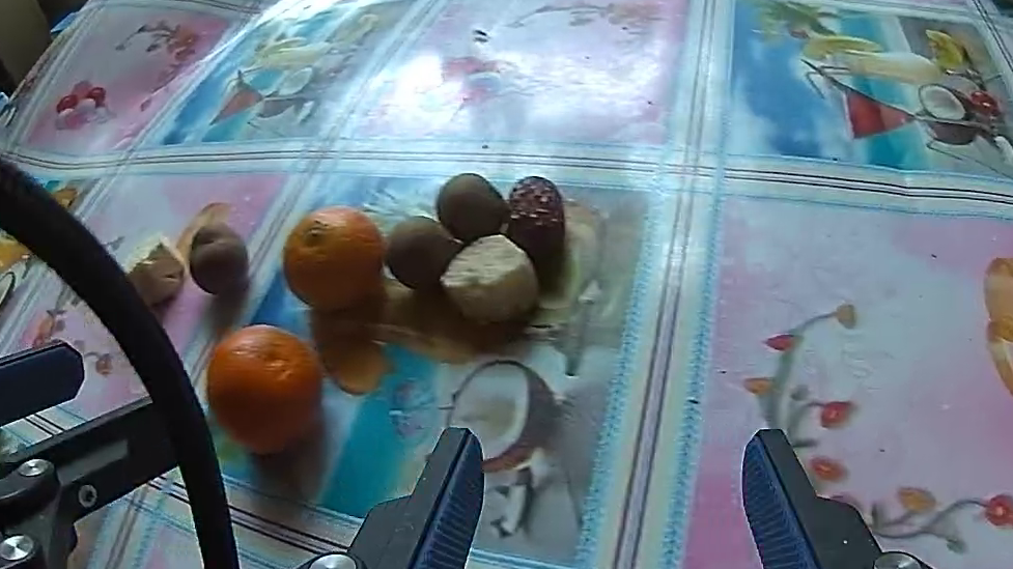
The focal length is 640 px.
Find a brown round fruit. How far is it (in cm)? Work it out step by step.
Pixel: (469, 206)
Edge pixels: (448, 230), (493, 186)
Size in the image = sqrt((493 - 448)**2 + (230 - 186)**2) = 63 px
Actual size ~ 1.9 cm
Distance from the camera = focal length * actual size / size in the image = 640 * 1.9 / 63 = 19.3 cm
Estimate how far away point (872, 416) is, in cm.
15.4
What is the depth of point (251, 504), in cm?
15.4
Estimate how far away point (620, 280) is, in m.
0.190
